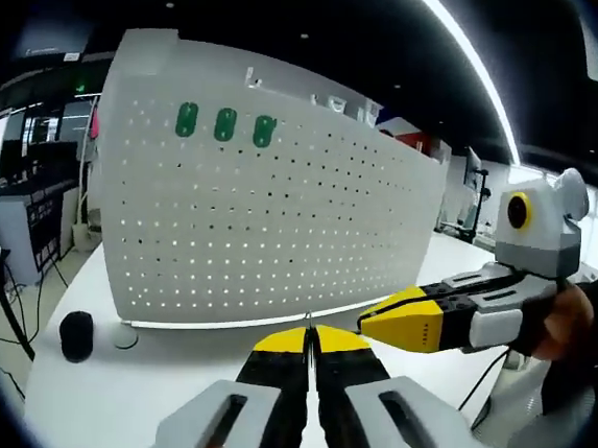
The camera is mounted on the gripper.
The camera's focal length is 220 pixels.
Operator: Find a white pegboard mounting plate and give the pixel. Don't guess: give absent if it isn't shown.
Robot: (285,227)
Operator: Depth reading at pixel (165,101) in cm? Tell me briefly.
Robot: 20.7 centimetres from the camera.
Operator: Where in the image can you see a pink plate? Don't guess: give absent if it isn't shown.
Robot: absent
